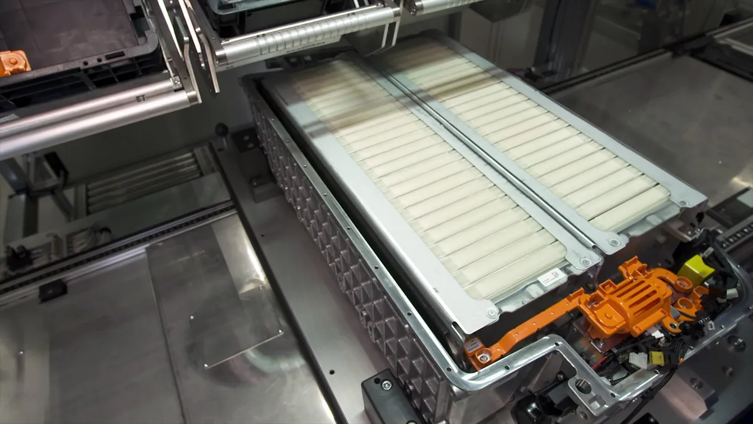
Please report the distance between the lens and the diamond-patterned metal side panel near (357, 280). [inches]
35.3 inches.
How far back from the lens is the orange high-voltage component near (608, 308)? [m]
0.705 metres.
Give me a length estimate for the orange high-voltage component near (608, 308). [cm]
32.2 centimetres.
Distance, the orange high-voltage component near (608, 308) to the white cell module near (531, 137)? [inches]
13.6 inches.
